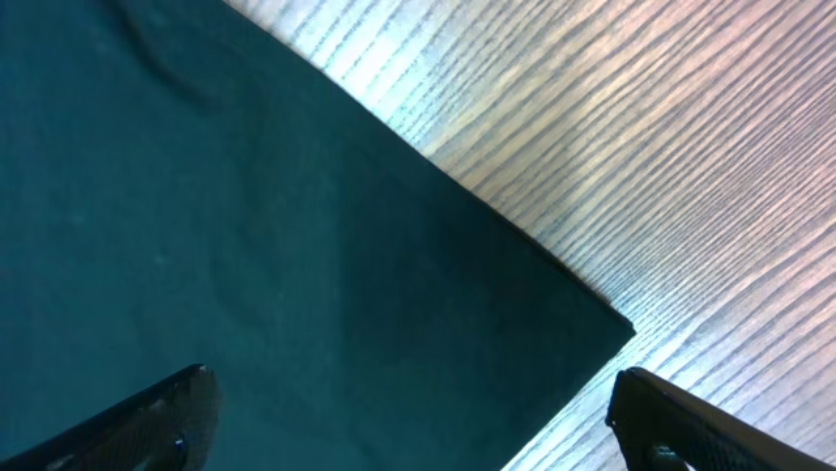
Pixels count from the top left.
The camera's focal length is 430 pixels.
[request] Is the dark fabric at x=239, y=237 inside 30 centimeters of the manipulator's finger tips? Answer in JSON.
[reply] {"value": true}
